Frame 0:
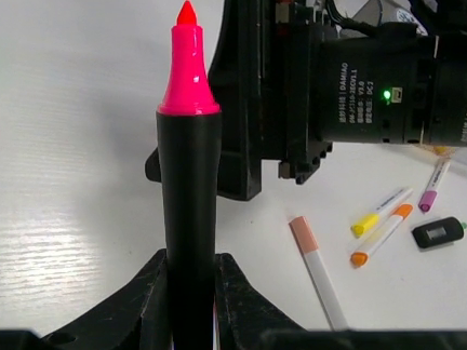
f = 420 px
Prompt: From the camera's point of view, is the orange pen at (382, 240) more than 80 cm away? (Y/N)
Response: N.

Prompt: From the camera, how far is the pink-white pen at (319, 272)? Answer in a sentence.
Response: The estimated depth of the pink-white pen at (319, 272) from the camera is 33.3 cm.

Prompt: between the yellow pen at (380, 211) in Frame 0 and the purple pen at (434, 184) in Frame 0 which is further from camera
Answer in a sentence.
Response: Of the yellow pen at (380, 211) in Frame 0 and the purple pen at (434, 184) in Frame 0, the one sitting further away is the purple pen.

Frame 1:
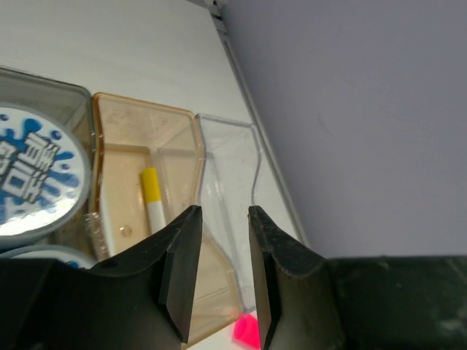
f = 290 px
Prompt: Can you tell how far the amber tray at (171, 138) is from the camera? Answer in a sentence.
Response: Looking through the camera, the amber tray at (171, 138) is about 24.5 cm away.

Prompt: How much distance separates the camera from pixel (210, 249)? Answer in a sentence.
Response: Pixel (210, 249) appears at a camera distance of 21.5 cm.

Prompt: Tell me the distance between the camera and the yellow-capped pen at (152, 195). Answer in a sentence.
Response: The camera is separated from the yellow-capped pen at (152, 195) by 23.9 cm.

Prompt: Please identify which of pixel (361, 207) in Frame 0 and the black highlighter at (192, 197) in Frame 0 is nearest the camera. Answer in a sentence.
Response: Looking at pixel (361, 207) in Frame 0 and the black highlighter at (192, 197) in Frame 0, the camera sits closer to the black highlighter at (192, 197) in Frame 0.

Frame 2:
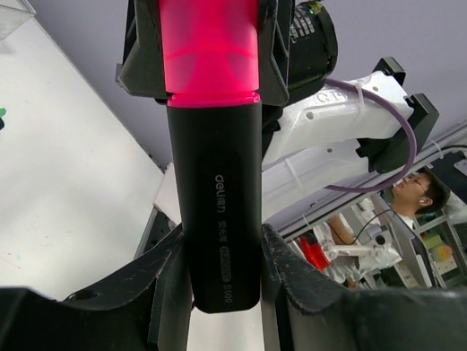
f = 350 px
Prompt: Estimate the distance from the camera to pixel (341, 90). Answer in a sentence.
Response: The camera sees pixel (341, 90) at a depth of 35.6 cm.

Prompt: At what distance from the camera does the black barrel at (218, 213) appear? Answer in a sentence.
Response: The black barrel at (218, 213) is at a depth of 11.2 cm.

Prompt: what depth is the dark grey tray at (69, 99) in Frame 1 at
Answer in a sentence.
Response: The dark grey tray at (69, 99) in Frame 1 sits 15.7 cm from the camera.

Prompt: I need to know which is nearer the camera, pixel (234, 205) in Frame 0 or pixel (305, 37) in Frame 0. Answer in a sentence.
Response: Of pixel (234, 205) in Frame 0 and pixel (305, 37) in Frame 0, nearest the camera position is pixel (305, 37) in Frame 0.

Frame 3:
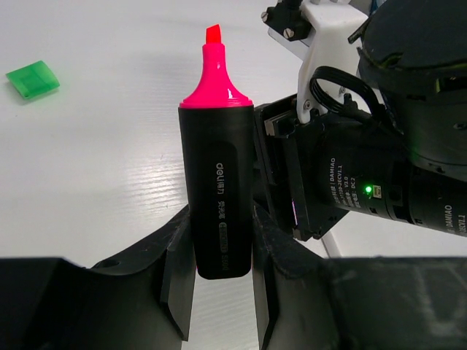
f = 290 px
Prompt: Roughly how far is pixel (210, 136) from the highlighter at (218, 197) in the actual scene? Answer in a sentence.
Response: distance from pixel (210, 136) to the highlighter at (218, 197) is roughly 2.4 cm

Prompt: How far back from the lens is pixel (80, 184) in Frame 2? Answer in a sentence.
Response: The estimated depth of pixel (80, 184) in Frame 2 from the camera is 48.1 cm.

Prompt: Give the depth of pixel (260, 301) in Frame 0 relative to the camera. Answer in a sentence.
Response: The estimated depth of pixel (260, 301) in Frame 0 from the camera is 9.5 cm.

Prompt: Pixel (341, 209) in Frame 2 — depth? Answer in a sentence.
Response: The z-distance from the camera to pixel (341, 209) in Frame 2 is 81.0 cm.

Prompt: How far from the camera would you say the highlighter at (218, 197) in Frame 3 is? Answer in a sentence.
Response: The distance from the camera to the highlighter at (218, 197) in Frame 3 comes out to 10.9 cm.

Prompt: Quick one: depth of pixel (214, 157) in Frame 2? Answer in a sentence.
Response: The range from the camera to pixel (214, 157) in Frame 2 is 10.5 cm.

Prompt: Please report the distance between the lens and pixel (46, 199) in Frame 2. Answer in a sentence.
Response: From where the picture was taken, pixel (46, 199) in Frame 2 is about 40.9 cm away.

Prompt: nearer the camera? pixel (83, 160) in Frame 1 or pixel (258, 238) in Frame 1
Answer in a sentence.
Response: Of pixel (83, 160) in Frame 1 and pixel (258, 238) in Frame 1, the shallower in depth is pixel (258, 238) in Frame 1.

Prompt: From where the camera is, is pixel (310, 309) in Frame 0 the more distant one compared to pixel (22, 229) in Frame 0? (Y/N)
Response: Y.

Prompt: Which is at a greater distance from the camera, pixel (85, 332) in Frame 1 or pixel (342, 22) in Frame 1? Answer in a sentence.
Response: Measured from the camera, the farther of pixel (85, 332) in Frame 1 and pixel (342, 22) in Frame 1 is pixel (342, 22) in Frame 1.

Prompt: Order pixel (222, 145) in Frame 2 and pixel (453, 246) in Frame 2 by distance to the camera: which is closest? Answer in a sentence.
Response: For pixel (222, 145) in Frame 2 versus pixel (453, 246) in Frame 2, closer to the camera is pixel (222, 145) in Frame 2.

